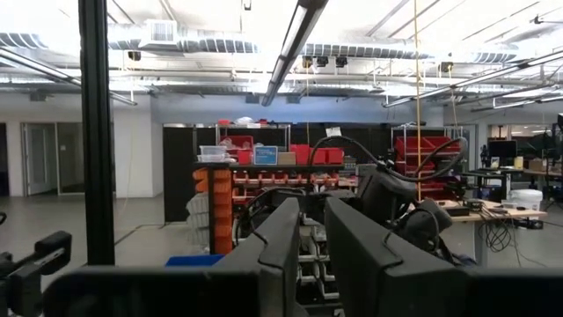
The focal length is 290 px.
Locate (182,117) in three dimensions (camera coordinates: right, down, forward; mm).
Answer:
(-1881, -798, 5314)

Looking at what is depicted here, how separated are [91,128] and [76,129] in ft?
19.89

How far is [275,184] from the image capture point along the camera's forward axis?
2.35 meters

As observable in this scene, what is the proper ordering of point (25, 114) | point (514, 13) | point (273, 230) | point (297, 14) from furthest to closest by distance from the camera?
point (25, 114) > point (514, 13) > point (297, 14) > point (273, 230)

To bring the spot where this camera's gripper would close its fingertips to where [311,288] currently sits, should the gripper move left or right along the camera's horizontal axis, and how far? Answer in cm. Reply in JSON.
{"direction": "right", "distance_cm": 22.6}

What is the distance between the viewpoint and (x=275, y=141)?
4.45 meters

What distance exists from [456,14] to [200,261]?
4074 millimetres

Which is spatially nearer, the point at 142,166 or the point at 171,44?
the point at 171,44

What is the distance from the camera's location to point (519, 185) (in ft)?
14.93

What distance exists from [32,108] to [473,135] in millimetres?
8033

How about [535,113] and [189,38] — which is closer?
[189,38]

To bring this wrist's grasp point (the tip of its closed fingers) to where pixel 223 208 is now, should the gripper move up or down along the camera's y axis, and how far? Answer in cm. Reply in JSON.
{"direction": "down", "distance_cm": 42.1}

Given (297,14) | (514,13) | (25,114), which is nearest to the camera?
(297,14)

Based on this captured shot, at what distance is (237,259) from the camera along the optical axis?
61 millimetres

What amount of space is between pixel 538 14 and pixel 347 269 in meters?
4.96

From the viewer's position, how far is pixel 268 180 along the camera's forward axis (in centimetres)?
233.4

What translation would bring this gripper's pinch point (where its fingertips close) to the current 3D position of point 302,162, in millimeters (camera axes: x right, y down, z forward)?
(158, 2, 2333)

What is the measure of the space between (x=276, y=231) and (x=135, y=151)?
5.86 meters

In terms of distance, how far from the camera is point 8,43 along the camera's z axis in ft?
11.22

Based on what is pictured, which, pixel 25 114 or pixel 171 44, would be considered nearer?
pixel 171 44

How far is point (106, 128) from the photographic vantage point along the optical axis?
0.52m

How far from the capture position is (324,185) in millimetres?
2590

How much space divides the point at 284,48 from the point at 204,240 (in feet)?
6.86

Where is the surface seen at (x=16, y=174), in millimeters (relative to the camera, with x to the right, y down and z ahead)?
(-4856, 268, 5107)

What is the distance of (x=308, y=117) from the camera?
5.39 metres

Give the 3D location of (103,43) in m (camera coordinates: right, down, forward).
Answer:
(-0.328, -0.213, 0.513)

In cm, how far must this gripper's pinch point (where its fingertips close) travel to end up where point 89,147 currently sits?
54.2
